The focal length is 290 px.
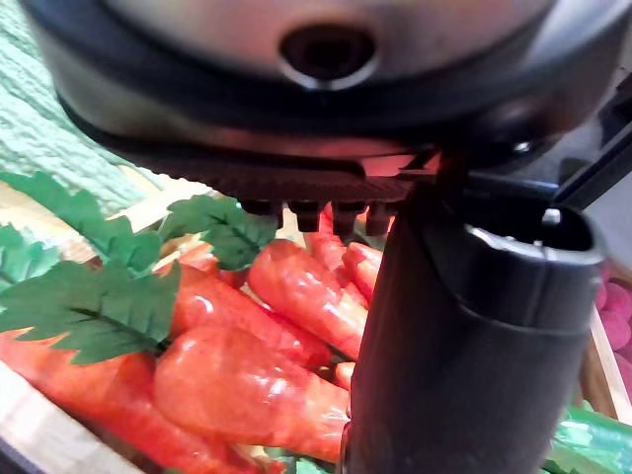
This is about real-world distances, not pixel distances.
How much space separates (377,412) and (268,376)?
0.241 ft

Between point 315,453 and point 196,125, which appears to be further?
point 315,453

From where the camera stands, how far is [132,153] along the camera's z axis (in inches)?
2.27

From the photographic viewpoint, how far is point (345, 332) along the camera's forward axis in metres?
0.161

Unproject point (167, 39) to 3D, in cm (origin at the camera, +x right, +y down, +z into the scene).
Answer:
(-2.2, -2.9, 4.0)

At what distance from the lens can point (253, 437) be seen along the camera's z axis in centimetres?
12.2

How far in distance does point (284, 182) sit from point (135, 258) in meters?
0.106

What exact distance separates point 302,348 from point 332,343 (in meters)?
0.017

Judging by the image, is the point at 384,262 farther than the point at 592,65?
Yes

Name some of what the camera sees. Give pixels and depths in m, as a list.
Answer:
- carrots (238, 384): 0.123 m

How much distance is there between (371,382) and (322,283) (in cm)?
9.5

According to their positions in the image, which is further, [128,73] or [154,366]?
[154,366]

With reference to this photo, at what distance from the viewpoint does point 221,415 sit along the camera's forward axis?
119 mm

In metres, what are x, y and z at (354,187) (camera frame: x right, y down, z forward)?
(0.005, -0.015, 0.067)

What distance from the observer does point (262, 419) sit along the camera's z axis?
4.86 inches

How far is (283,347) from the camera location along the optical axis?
0.499ft

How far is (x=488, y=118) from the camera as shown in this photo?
0.047m

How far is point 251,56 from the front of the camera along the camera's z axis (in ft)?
0.136
